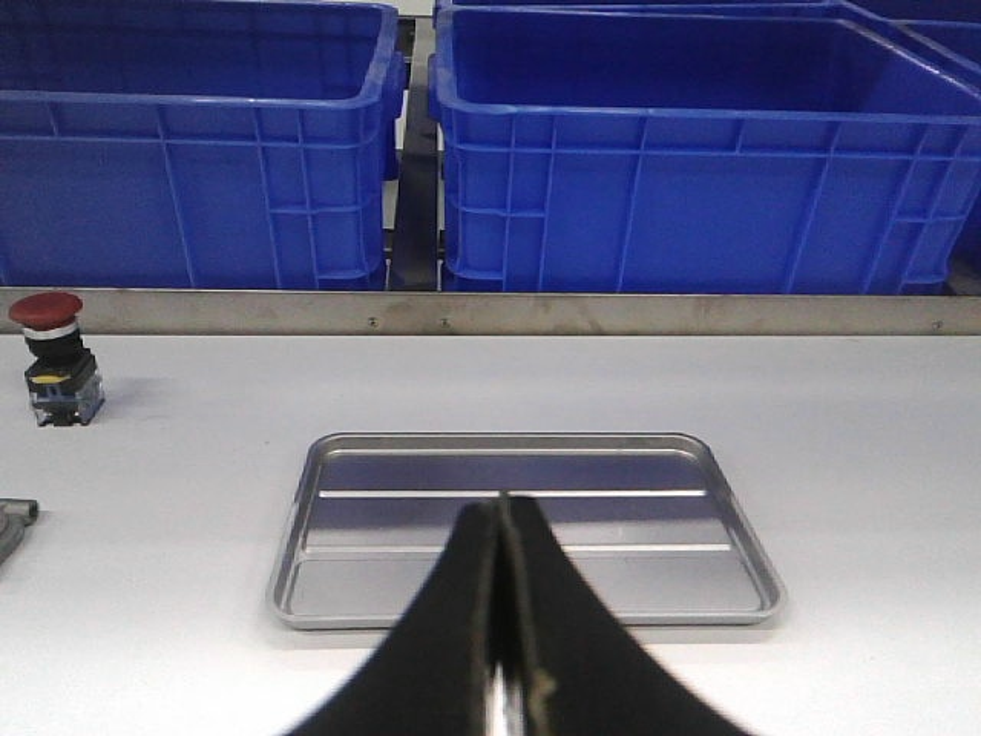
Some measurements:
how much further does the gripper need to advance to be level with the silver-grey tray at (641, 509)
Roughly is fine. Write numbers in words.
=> twenty-five centimetres
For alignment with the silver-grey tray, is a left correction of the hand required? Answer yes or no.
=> no
